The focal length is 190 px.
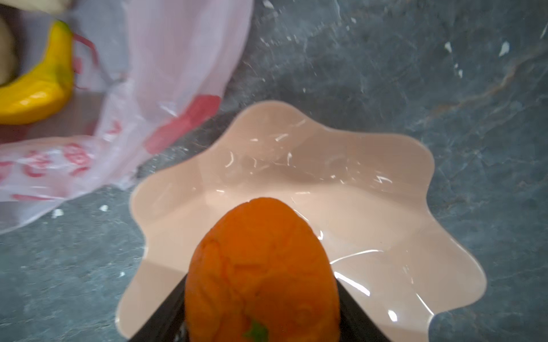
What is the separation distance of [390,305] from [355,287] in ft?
0.10

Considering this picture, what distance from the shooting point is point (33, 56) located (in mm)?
181

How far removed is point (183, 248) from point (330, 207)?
137 millimetres

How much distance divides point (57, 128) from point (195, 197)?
16.3cm

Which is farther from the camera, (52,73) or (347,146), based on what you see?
(52,73)

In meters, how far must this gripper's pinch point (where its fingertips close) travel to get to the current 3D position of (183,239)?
0.10

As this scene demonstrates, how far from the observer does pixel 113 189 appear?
19.8 centimetres

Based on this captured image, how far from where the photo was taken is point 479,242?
0.19 metres

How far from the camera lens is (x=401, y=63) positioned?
0.17 meters

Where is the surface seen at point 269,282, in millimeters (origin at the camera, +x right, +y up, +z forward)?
(3, -35, 65)

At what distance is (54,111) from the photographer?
18.1 cm

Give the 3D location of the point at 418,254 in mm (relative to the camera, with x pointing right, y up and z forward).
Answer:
(120, -60, 147)

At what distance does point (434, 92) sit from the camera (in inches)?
6.86

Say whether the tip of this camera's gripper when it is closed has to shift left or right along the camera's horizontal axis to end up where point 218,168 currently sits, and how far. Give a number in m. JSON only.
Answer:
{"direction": "left", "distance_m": 0.033}

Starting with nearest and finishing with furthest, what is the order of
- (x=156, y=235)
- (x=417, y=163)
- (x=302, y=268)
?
(x=302, y=268), (x=417, y=163), (x=156, y=235)

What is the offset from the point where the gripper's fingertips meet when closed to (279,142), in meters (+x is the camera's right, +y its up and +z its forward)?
(0.014, 0.070, 0.046)

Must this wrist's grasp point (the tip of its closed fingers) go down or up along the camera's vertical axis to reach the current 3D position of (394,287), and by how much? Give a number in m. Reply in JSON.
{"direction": "down", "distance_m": 0.041}

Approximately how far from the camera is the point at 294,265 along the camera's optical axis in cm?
6.8

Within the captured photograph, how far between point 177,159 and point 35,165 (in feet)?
0.31

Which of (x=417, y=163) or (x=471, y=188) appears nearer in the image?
(x=417, y=163)

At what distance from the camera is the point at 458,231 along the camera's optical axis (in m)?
0.19

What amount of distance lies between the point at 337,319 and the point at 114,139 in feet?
0.46

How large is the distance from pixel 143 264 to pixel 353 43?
0.816 feet

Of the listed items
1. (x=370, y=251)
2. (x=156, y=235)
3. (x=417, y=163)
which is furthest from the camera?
(x=370, y=251)

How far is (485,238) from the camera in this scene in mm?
193

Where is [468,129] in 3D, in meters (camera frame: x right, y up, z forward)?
(0.192, 0.037, 0.178)

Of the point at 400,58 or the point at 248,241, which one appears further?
the point at 400,58
